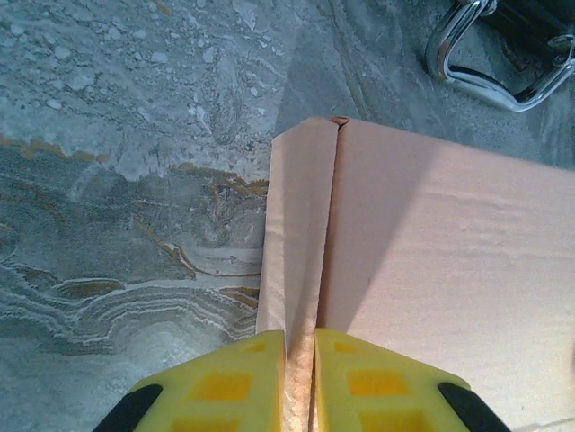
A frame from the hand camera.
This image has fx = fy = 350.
the point at 82,142 or the shiny bent metal handle near 482,90 nearer to camera
point at 82,142
What distance is the point at 139,253 from the camera at in inches?
4.1
checking depth order, the point at 517,127 or the point at 204,323 nearer the camera?
point at 204,323
Assess if the point at 540,16 is at a larger distance from the camera than the point at 124,382. Yes or no?
yes
I want to know how far the point at 204,323 is from the shiny bent metal handle near 482,90. In inches, please.
7.0
Guess how far the point at 196,349 is from the lens. In inches, please.
4.5
How far apart are the point at 196,349 and the point at 82,142 in real space, point to point in inches?
2.8
